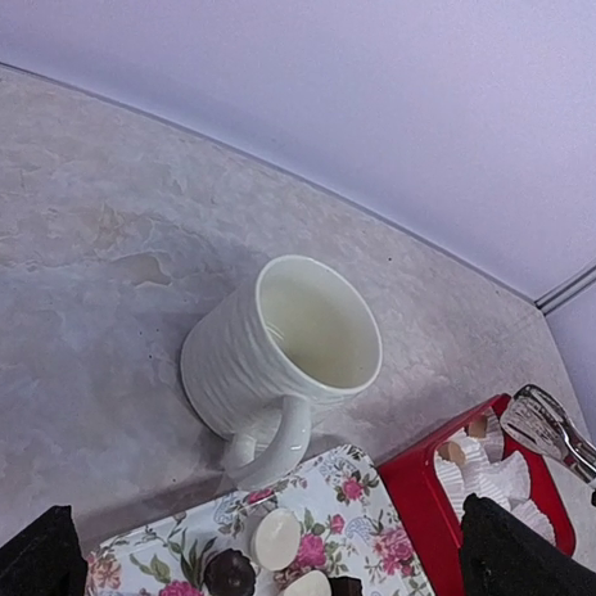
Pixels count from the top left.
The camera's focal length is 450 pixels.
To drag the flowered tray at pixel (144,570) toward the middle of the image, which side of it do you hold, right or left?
Right.
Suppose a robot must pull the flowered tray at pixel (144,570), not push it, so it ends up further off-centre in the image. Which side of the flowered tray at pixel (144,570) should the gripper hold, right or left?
Left.
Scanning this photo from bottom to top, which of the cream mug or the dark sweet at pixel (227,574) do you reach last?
The cream mug.
